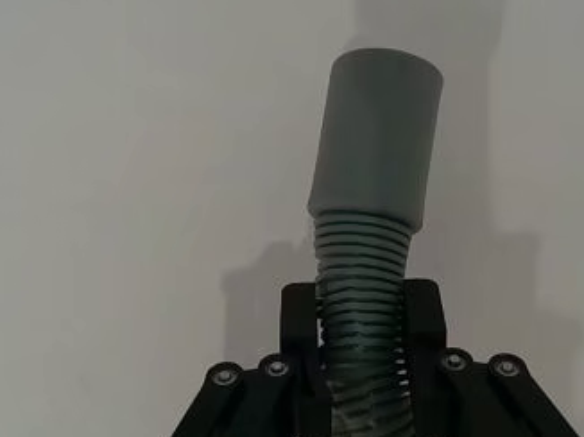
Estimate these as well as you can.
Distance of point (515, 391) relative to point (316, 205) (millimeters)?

I get 64 millimetres.

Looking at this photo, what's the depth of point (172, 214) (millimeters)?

About 203 millimetres from the camera.

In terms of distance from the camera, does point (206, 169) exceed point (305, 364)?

Yes

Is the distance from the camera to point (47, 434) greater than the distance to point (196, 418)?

Yes

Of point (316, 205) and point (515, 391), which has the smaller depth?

Point (515, 391) is closest.

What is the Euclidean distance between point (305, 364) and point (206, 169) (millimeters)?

Roughly 72 millimetres.

